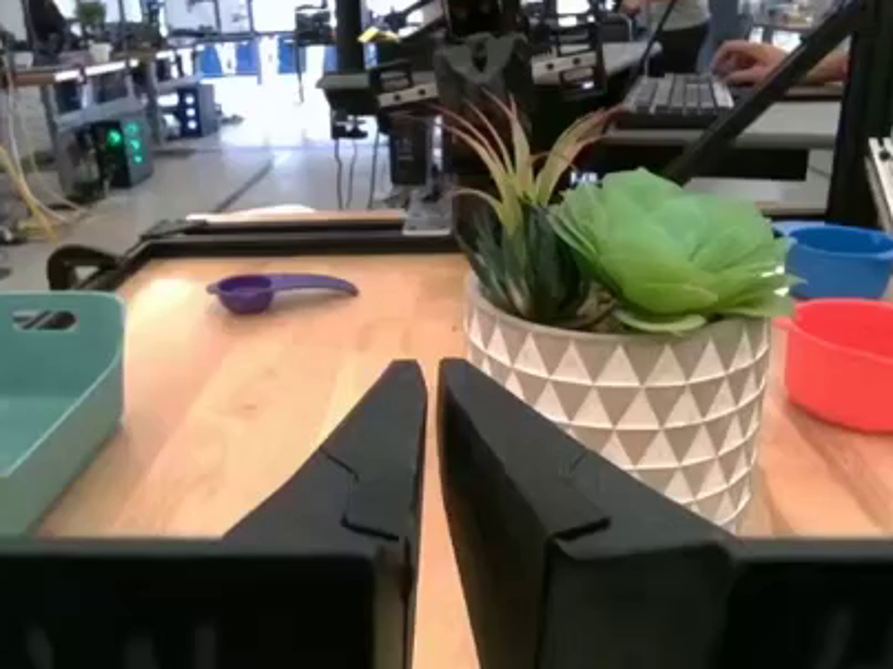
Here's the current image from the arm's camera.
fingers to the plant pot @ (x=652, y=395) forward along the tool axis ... 5.2 inches
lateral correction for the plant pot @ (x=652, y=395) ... Right by 3.6 inches
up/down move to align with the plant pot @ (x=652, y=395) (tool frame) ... Down by 2.8 inches
